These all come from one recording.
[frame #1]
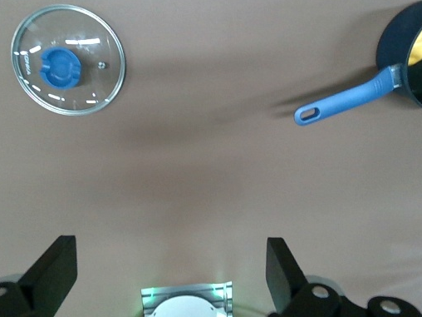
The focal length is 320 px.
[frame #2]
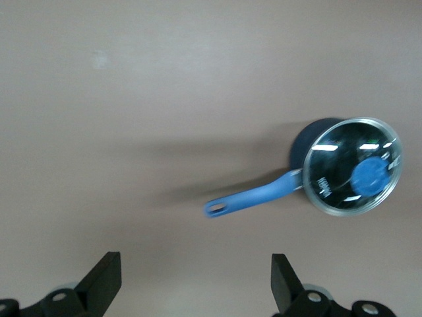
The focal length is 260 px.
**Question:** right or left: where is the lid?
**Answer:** right

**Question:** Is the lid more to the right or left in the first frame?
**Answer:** left

